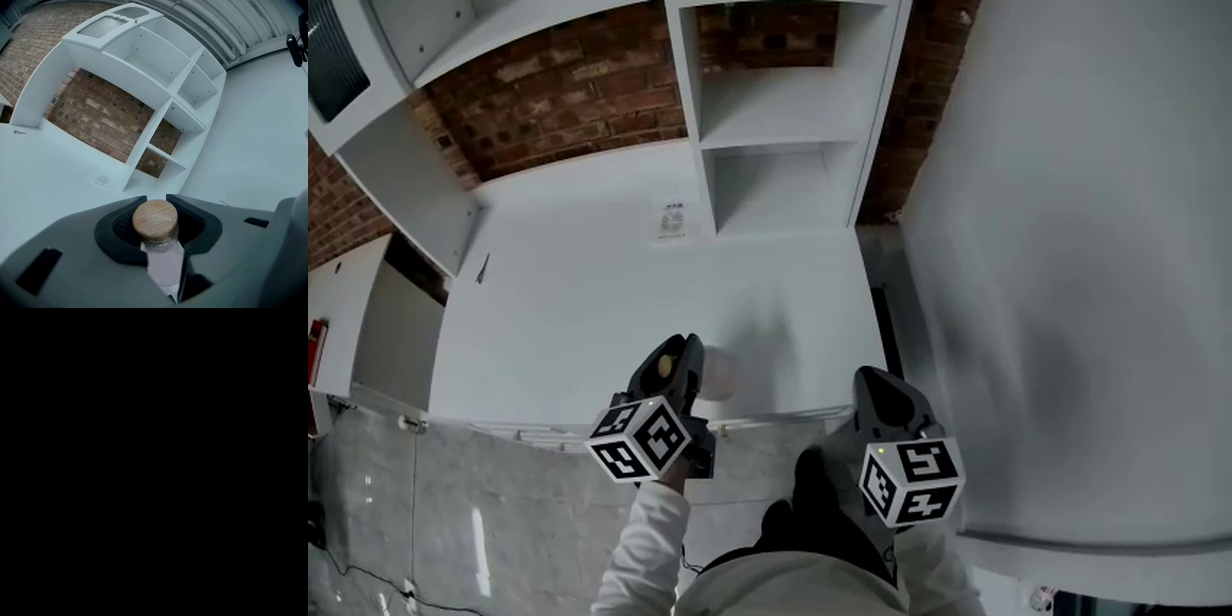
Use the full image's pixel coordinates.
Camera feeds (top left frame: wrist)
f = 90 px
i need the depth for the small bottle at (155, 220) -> About 0.069 m
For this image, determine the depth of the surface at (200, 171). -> About 0.767 m
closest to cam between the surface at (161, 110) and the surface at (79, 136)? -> The surface at (161, 110)
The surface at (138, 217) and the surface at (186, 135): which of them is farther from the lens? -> The surface at (186, 135)
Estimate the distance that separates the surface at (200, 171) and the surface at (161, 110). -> About 0.645 m
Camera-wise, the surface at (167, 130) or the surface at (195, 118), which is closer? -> The surface at (195, 118)
